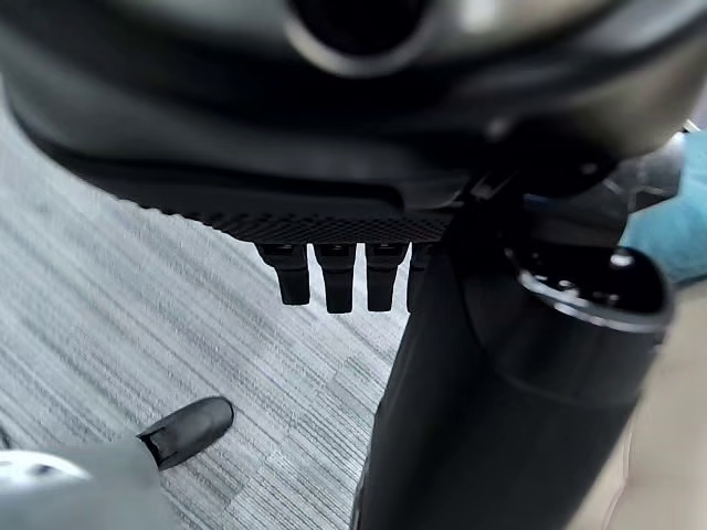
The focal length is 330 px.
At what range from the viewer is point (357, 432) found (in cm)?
60.8

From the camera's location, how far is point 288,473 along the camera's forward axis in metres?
0.578

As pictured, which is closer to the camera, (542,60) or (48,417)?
(542,60)

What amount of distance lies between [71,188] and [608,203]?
865 mm

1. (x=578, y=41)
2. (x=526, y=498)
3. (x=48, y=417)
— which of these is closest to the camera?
(x=578, y=41)

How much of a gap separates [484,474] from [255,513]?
0.646 metres

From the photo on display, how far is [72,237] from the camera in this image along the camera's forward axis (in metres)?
0.621

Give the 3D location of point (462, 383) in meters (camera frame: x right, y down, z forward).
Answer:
(0.017, 0.019, 0.061)

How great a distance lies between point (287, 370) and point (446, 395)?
593mm

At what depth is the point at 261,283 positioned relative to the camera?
64.5 cm

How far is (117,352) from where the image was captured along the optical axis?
583mm

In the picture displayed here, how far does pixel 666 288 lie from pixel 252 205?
7.7cm

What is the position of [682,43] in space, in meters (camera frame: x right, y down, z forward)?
(0.043, -0.032, 0.044)

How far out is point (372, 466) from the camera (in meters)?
0.090

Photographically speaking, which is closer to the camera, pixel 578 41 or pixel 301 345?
pixel 578 41

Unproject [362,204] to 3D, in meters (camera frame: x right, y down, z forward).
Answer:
(-0.001, -0.015, 0.067)

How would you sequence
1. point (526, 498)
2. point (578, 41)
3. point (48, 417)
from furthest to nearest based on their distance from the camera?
point (48, 417) → point (526, 498) → point (578, 41)

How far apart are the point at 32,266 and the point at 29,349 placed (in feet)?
0.491

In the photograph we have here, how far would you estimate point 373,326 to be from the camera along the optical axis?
0.654 metres

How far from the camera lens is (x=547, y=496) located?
0.065 meters

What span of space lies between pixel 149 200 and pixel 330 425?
0.606m

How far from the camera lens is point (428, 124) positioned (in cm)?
4.9
